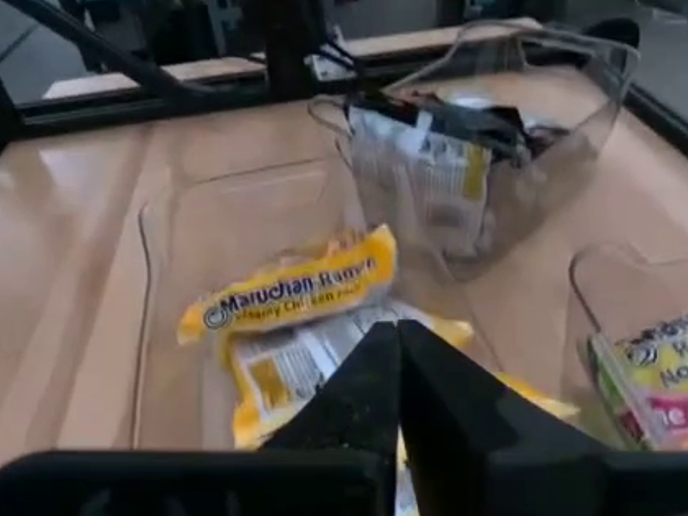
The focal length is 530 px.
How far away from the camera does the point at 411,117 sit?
344 mm

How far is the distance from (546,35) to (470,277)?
1.538ft

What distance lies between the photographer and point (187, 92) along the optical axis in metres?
0.643

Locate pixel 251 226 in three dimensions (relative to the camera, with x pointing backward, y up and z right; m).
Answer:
(-0.474, 0.028, -0.083)

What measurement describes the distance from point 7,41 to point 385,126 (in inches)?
171.59

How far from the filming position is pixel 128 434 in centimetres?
32.4

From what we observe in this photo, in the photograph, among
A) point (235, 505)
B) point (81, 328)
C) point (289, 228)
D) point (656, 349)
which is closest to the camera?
point (235, 505)

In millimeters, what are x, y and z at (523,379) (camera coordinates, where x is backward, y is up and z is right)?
(-330, -75, 111)

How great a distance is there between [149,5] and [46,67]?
113.3 centimetres

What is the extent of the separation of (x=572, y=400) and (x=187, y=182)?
40.8 cm

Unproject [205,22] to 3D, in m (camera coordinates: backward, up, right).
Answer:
(-2.628, 1.187, -0.697)

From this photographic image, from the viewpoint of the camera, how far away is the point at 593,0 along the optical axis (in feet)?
11.080

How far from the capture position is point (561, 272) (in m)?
0.398

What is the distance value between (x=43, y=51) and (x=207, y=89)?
11.780 feet

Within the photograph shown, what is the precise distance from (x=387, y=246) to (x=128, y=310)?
231 millimetres

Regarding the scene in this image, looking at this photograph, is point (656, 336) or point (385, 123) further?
point (385, 123)

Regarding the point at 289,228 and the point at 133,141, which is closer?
the point at 289,228

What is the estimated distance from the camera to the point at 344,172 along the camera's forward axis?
1.736 feet

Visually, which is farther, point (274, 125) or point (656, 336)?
point (274, 125)

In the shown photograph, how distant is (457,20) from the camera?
2785 mm

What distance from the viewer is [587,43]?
2.185 feet

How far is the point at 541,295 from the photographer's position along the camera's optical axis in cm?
38.2

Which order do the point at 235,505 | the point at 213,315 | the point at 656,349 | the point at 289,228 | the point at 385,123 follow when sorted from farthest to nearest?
the point at 289,228
the point at 385,123
the point at 213,315
the point at 656,349
the point at 235,505
